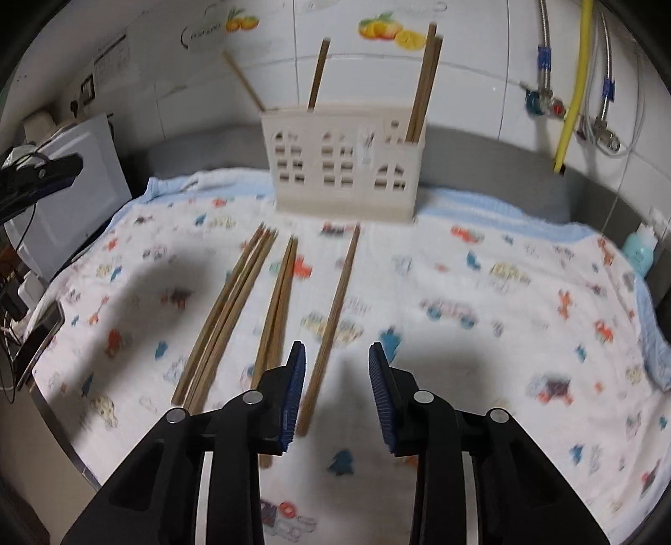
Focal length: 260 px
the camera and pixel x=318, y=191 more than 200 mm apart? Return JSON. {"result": true}
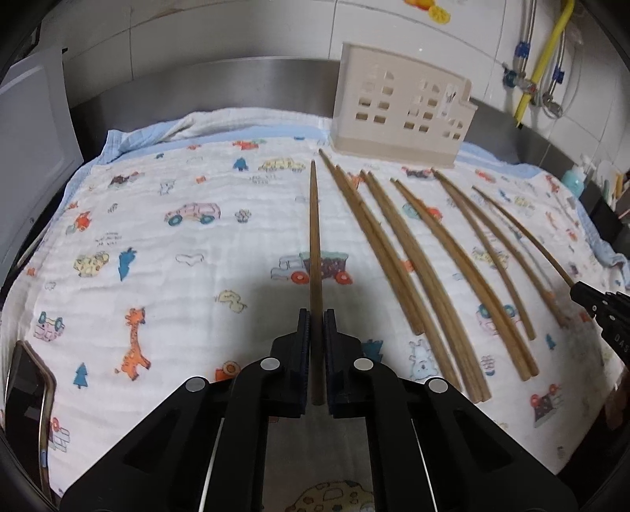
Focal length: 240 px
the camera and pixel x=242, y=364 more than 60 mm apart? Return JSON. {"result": true}
